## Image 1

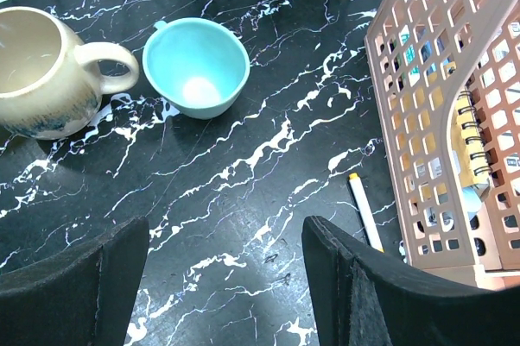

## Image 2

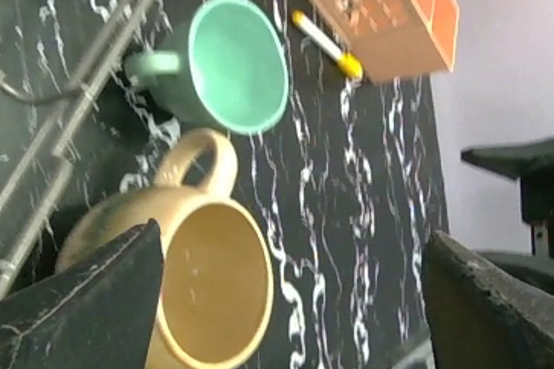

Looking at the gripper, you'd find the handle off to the left in this shot.
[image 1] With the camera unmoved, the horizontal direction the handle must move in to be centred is right.
